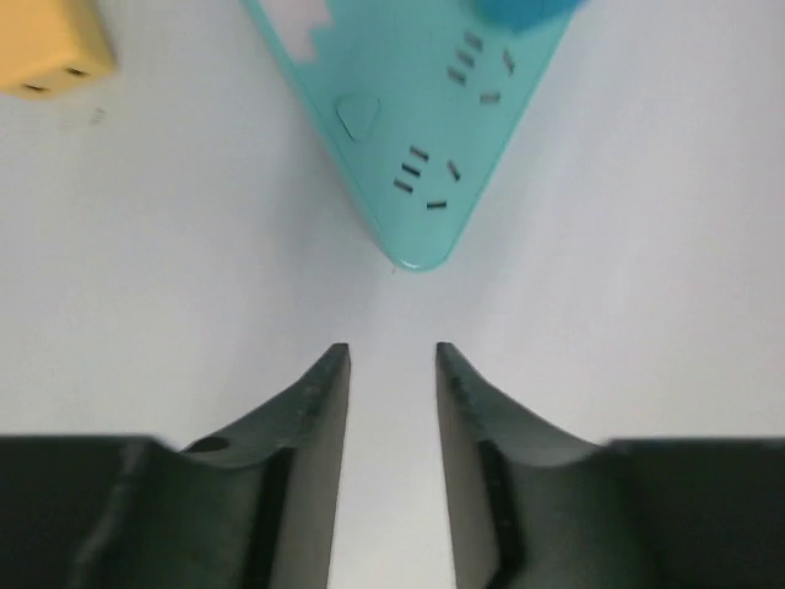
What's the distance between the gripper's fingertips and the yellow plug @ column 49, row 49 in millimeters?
166 millimeters
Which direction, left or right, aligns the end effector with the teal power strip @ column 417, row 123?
Right
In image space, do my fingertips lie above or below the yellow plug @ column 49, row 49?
Below
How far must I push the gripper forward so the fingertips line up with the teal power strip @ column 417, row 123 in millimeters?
92 millimeters
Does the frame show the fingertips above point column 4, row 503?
Yes
